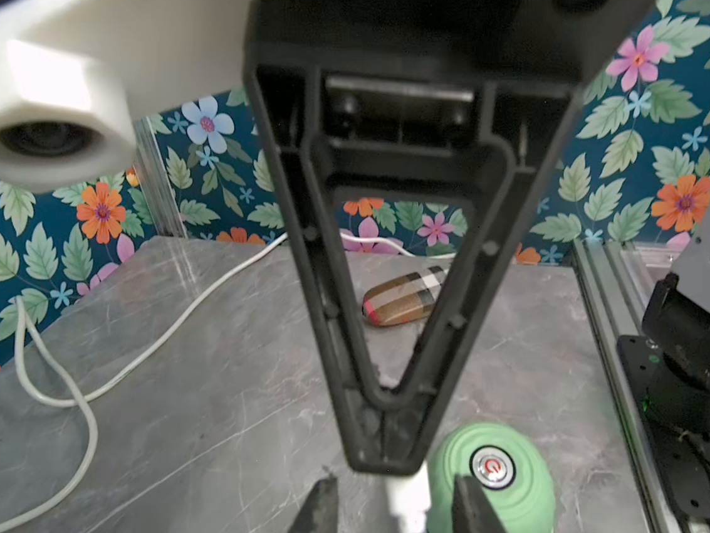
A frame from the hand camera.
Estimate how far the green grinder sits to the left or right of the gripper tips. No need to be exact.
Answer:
Right by 6 centimeters.
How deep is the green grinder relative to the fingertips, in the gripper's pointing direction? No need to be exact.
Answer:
13 centimeters.
